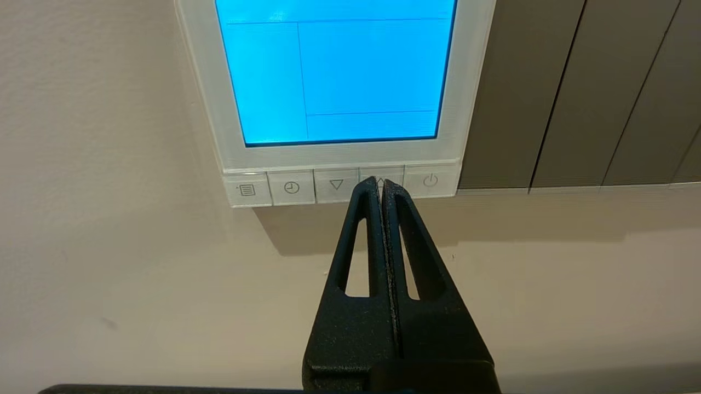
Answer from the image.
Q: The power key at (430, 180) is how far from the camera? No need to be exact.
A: approx. 13 cm
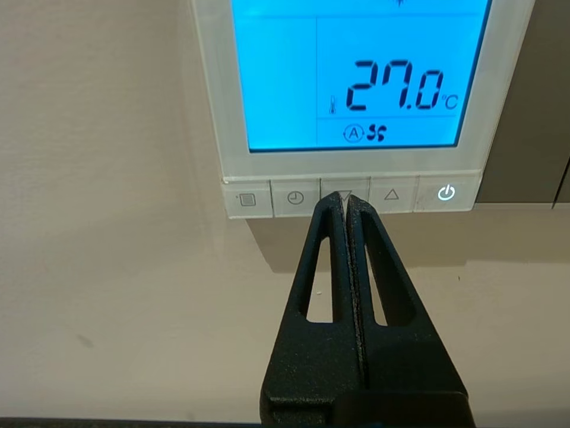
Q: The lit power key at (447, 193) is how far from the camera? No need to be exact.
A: approx. 13 cm
